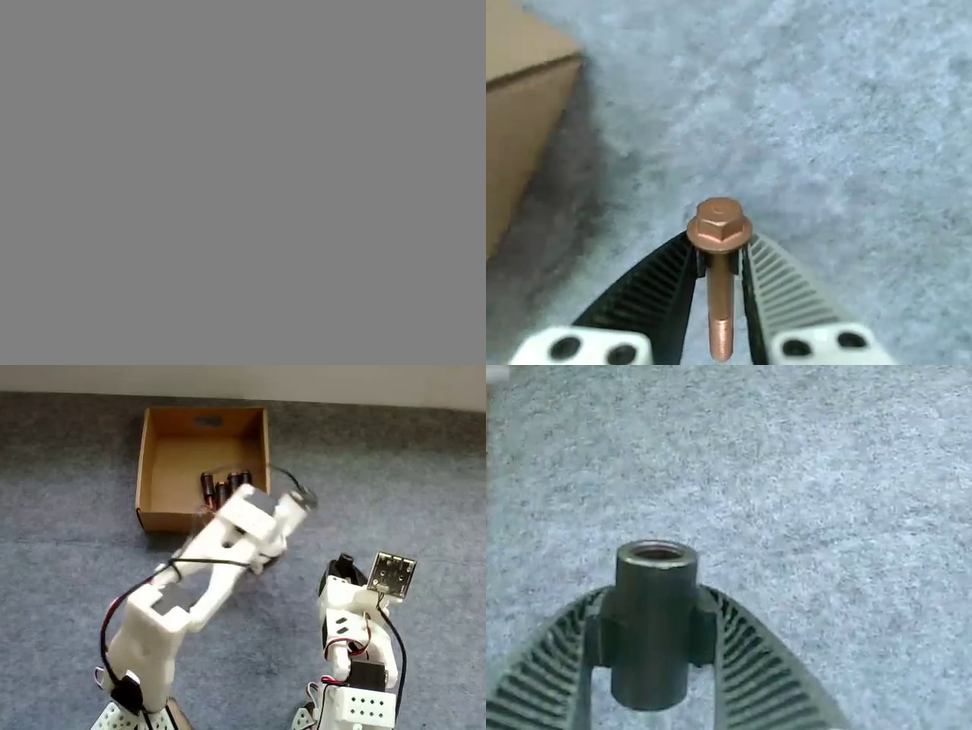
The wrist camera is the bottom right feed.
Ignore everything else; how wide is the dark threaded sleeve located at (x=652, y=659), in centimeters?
Around 2.1 cm.

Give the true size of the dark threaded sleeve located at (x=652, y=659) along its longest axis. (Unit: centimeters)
Around 3.8 cm.

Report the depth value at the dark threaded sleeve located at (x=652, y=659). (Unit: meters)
Around 0.112 m.

